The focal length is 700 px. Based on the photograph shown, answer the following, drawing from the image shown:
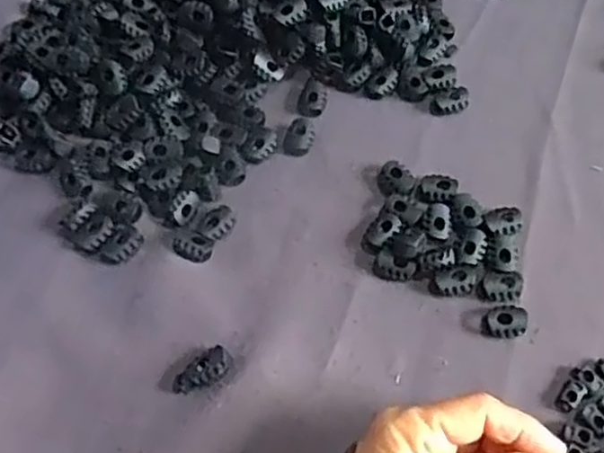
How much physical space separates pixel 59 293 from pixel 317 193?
15.0 cm

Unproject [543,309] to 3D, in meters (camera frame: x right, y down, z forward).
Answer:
(0.129, 0.045, 0.370)

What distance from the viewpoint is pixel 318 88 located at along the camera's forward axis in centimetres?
43.8

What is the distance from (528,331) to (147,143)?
239 millimetres

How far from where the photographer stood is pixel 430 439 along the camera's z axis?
0.29m

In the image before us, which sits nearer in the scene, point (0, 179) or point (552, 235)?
point (552, 235)

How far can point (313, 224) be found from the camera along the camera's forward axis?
1.338 ft

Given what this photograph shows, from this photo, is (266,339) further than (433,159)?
No

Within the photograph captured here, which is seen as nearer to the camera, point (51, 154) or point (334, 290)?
point (334, 290)

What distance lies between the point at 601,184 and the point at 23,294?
328 mm

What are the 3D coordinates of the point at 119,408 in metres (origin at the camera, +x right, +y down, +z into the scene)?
(-0.088, 0.089, 0.367)

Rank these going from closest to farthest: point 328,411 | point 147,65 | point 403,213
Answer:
point 328,411
point 403,213
point 147,65

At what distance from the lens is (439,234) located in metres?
0.39

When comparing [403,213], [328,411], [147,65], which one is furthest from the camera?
[147,65]

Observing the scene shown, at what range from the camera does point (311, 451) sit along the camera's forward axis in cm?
34.6

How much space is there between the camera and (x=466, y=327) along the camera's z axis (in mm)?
371

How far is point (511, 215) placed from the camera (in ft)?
1.27

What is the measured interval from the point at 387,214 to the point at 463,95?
0.317ft

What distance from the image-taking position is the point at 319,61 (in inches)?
17.25

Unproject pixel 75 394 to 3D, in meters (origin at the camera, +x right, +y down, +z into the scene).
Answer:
(-0.112, 0.083, 0.374)

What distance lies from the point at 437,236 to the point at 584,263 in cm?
8.2

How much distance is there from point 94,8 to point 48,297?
0.620ft

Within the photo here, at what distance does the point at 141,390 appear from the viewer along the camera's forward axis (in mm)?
369
